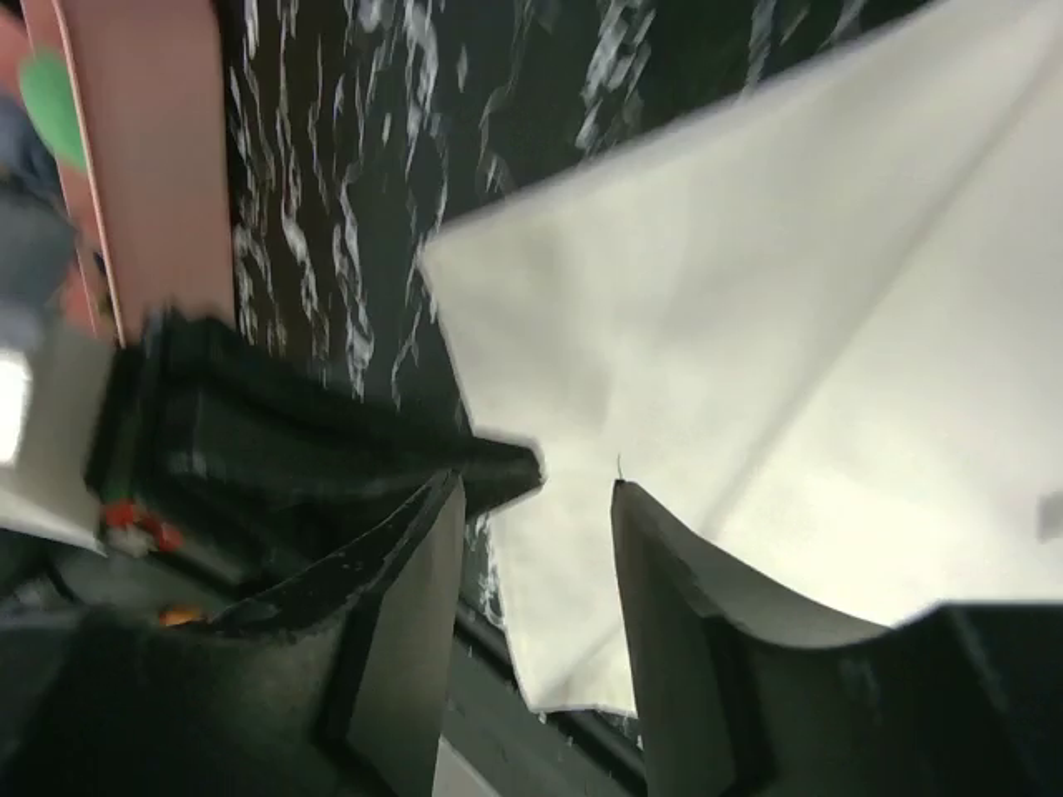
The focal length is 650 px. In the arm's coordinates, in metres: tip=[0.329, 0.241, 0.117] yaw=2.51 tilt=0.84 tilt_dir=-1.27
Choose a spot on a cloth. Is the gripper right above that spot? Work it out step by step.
Cloth: at (781, 314)
Spot straight below the gripper: (741, 368)
Gap right in the picture ≈ 0.011 m
Gap up in the picture ≈ 0.020 m
Picture right, in the arm's axes = (cos(yaw), sin(yaw)) = (cos(2.51), sin(2.51)) = (-0.807, 0.590)
Picture up, in the arm's axes = (-sin(yaw), cos(yaw)) = (-0.590, -0.807)
Move = gap right · picture right + gap up · picture up = 0.011 · (-0.807, 0.590) + 0.020 · (-0.590, -0.807) = (-0.021, -0.010) m
New position = tip + move = (0.329, 0.241) + (-0.021, -0.010) = (0.308, 0.231) m
Length of the move = √((-0.021)² + (-0.010)²) = 0.023 m
Lined up (within 0.02 m)? 0.023 ≥ 0.02, so no
